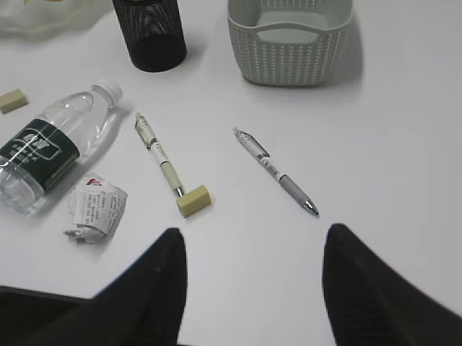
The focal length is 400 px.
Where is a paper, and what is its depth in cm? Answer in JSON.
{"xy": [96, 208], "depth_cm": 36.9}
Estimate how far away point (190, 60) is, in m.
0.543
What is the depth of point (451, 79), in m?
0.509
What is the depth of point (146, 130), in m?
0.454
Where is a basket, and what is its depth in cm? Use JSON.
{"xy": [290, 43], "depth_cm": 44.0}
